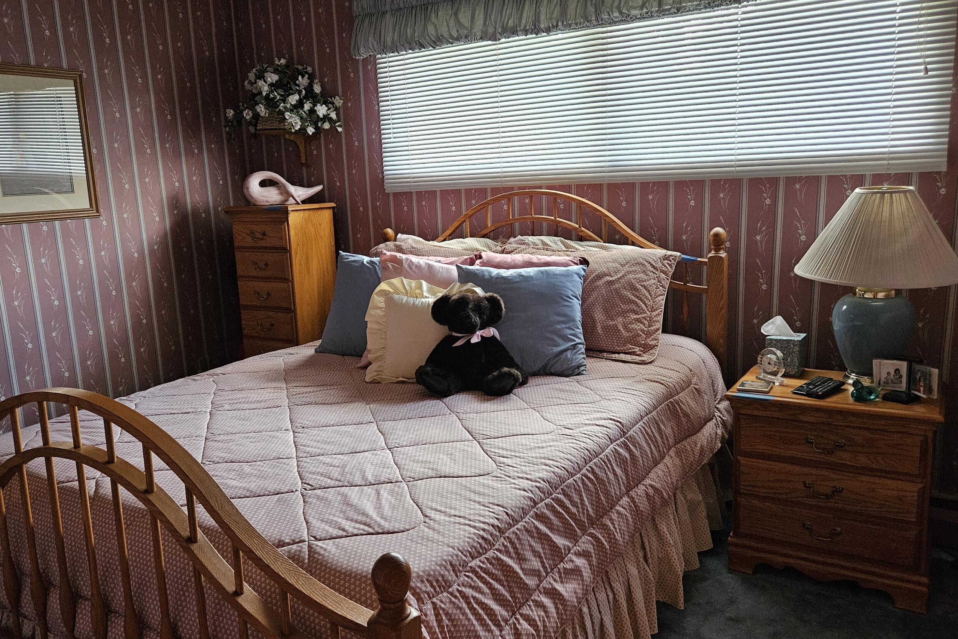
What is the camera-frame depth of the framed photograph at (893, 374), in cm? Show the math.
Edge pixels: (873, 374), (909, 374)
Actual span parallel to the image plane ~ 11.3 cm
Span in pixels = 909 - 873 = 36 px
Focal length ~ 760 px
Depth = focal length * actual span / span in pixels = 760 * 11.3 / 36 = 238.6 cm
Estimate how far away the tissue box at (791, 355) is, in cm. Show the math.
Edge pixels: (795, 334), (795, 377)
Actual span parallel to the image plane ~ 15.5 cm
Span in pixels = 377 - 334 = 43 px
Depth = focal length * actual span / span in pixels = 760 * 15.5 / 43 = 274.0 cm
